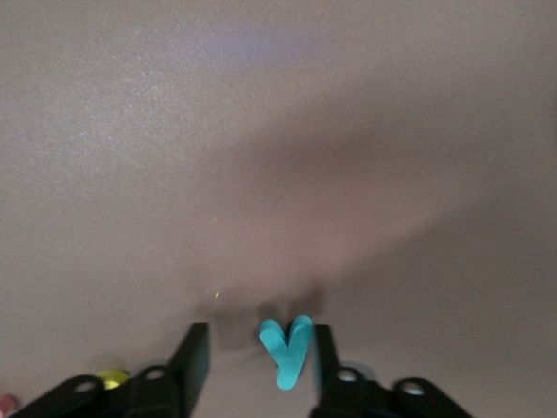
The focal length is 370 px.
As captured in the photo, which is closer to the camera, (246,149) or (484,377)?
(246,149)

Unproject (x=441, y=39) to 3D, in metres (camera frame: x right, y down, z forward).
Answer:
(0.062, -0.065, 0.138)

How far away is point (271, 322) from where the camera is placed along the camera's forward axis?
0.543ft

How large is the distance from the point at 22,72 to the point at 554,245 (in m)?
0.23

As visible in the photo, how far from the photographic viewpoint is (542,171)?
0.484ft

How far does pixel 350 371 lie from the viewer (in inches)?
4.52

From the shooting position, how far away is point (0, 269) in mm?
165

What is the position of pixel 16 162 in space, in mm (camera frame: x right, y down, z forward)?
(-109, -19, 153)

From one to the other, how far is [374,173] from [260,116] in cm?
5.2

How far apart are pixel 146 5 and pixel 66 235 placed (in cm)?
10.1

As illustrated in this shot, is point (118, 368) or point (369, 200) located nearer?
point (369, 200)

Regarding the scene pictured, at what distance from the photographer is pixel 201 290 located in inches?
6.46

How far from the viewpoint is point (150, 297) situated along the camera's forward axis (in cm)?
16.6

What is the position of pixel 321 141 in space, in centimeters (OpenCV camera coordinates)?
(1.7, -2.7, 14.8)

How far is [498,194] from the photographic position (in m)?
0.15

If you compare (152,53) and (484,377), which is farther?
(484,377)

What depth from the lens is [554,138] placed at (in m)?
0.14

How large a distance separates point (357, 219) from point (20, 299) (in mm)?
156

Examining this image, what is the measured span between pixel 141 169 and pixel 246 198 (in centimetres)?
4.5

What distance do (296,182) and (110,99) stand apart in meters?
0.08

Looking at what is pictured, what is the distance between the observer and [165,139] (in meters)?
0.15
